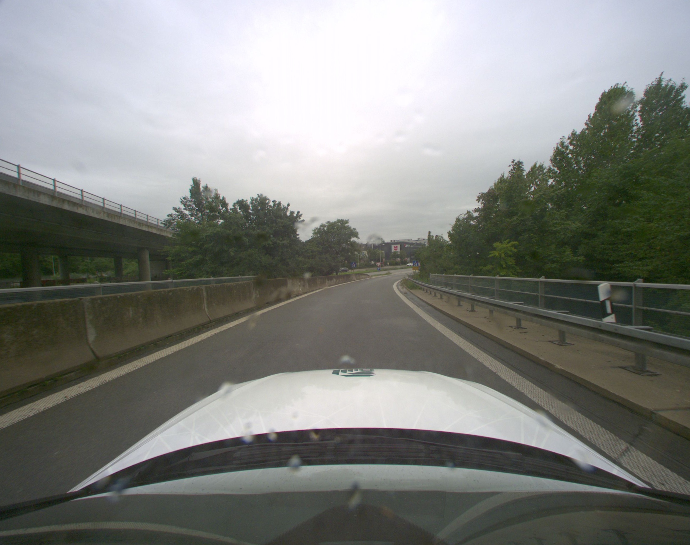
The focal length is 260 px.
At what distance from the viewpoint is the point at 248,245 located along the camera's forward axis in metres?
17.2

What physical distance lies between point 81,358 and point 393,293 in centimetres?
1470

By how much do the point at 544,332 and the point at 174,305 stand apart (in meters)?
8.20

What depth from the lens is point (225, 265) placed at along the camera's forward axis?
1738cm

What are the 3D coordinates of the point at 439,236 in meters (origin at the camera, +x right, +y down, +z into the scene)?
(11.80, -4.45, 33.85)

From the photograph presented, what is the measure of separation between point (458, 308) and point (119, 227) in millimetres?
30434

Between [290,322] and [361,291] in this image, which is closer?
[290,322]

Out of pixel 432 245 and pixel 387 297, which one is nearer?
pixel 387 297

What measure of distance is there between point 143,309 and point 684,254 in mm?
14623

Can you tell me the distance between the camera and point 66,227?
19676 millimetres

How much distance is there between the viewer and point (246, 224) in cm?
1881

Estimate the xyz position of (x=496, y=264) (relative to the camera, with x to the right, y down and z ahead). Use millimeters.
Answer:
(7699, -337, 13524)

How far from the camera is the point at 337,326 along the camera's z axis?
23.3ft

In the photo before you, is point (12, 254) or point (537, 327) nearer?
point (537, 327)

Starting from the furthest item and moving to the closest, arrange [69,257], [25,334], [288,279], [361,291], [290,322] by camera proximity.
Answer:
[69,257] → [361,291] → [288,279] → [290,322] → [25,334]

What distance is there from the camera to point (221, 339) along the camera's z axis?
5.83m

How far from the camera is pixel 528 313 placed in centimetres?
535

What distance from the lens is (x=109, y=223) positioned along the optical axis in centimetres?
2275

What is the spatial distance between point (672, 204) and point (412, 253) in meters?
31.1

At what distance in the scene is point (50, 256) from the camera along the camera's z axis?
149 feet

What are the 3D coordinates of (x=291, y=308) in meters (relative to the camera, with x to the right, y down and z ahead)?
(-2.33, 1.47, 10.37)

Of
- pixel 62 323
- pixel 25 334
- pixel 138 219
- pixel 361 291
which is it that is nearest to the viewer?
pixel 25 334

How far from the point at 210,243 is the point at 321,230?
24162 millimetres
